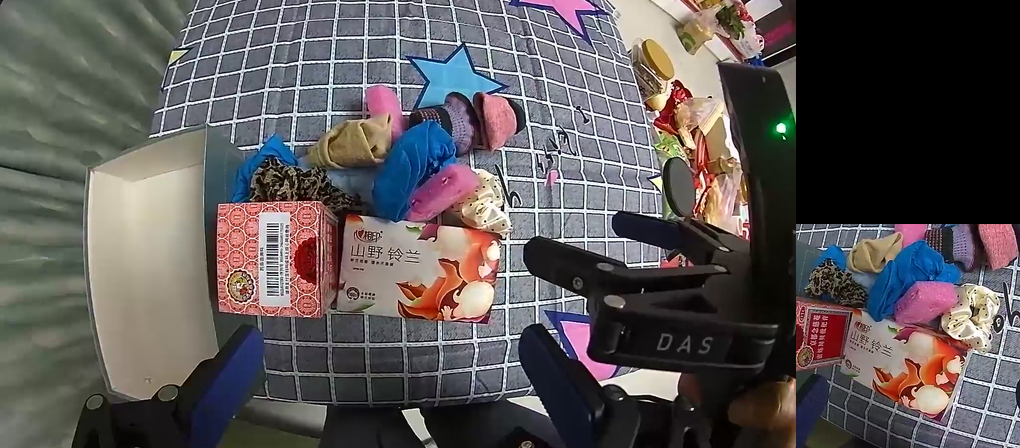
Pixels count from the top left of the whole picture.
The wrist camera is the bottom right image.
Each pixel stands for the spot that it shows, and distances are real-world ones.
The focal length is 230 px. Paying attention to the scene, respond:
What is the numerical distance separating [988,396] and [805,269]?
338 mm

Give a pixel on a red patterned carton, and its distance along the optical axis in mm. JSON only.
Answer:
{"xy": [801, 336], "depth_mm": 222}

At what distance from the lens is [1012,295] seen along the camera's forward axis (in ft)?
0.843

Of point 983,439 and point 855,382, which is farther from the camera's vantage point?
point 855,382

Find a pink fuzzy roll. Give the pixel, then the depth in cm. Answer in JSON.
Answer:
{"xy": [926, 301], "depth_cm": 22.4}

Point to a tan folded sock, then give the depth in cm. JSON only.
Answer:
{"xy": [873, 255], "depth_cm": 25.9}

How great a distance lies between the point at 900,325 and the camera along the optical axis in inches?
10.10

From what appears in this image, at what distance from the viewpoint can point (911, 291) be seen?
0.736ft

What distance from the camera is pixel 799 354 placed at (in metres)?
0.225

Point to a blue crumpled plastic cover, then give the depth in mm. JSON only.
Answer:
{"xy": [908, 277], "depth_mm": 236}

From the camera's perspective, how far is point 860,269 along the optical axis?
0.276 metres

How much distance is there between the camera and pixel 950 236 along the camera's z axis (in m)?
0.243

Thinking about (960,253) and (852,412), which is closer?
(960,253)

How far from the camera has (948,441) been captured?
0.953 ft

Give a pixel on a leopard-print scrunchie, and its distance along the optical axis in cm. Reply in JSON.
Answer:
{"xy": [835, 281], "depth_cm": 27.1}

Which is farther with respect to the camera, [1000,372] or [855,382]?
[855,382]

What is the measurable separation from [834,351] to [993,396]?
8.43 inches

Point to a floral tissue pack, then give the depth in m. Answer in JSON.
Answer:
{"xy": [911, 365], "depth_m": 0.247}

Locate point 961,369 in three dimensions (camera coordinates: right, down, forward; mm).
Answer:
(55, 35, 230)

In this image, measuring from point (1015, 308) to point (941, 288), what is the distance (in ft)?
0.349

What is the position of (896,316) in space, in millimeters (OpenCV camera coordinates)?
(-14, -22, 258)

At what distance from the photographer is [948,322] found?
24.0 centimetres

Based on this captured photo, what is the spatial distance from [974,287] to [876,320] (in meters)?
0.121
